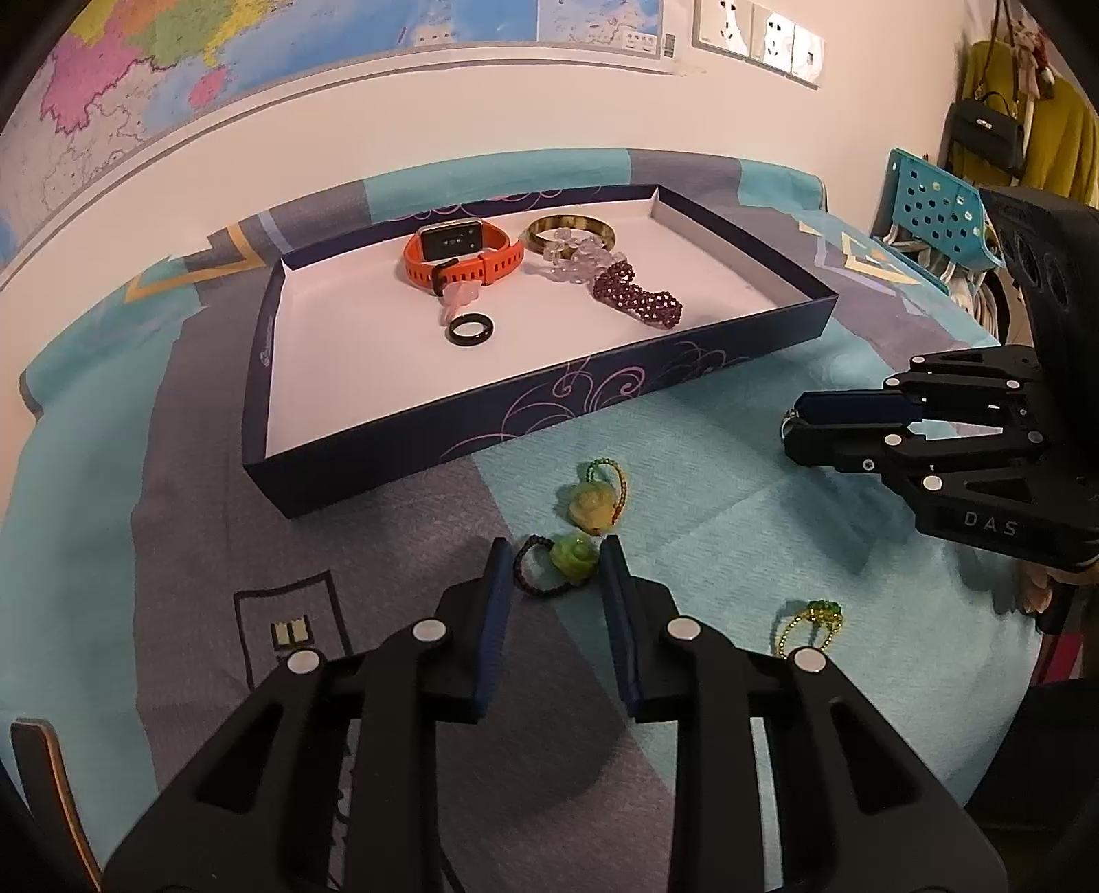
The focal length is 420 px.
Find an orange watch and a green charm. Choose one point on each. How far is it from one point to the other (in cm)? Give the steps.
Orange watch: at (437, 243), depth ≈ 24.6 cm
Green charm: at (574, 553), depth ≈ 12.5 cm
Offset in the image plane ≈ 18.2 cm
Depth offset = 24.6 − 12.5 = 12.1 cm
Straight-line distance = √(offset in the image plane² + depth offset²) = √(18.2² + 12.1²) = 21.9 cm
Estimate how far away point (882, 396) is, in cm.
13.8
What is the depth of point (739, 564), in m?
0.130
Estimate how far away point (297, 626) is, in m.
0.109
